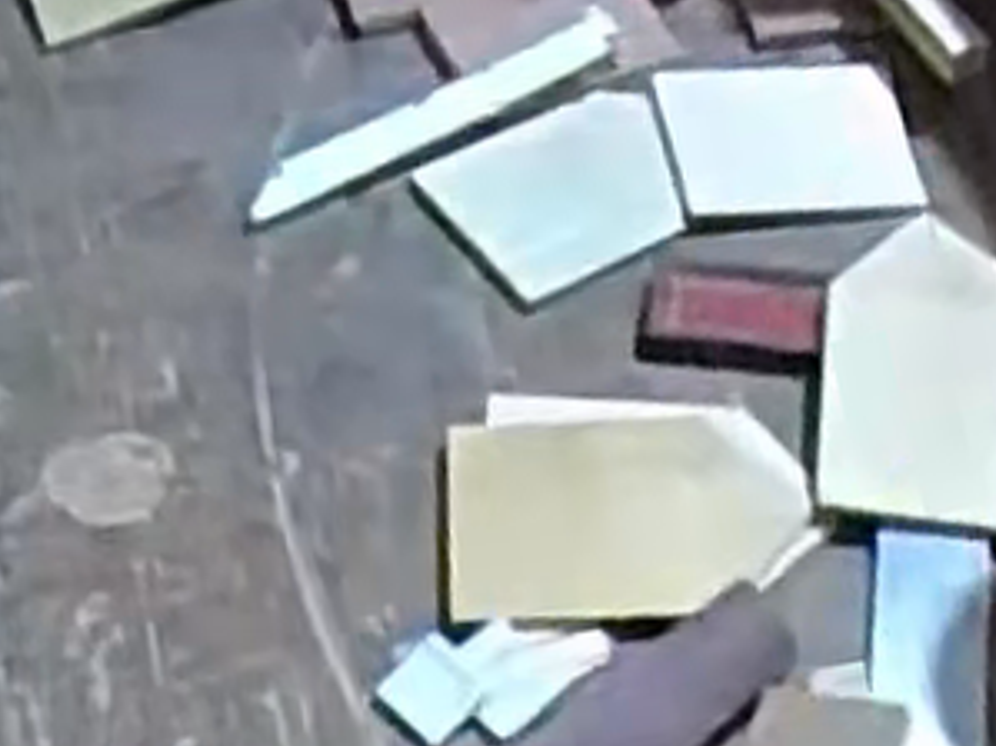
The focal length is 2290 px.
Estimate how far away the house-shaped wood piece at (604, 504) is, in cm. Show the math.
Edge pixels: (443, 515), (811, 515)
Real span: about 12.8 cm
Span in the image = 811 - 443 = 368 px
Depth = focal length * real span / span in the image = 2290 * 12.8 / 368 = 79.7 cm
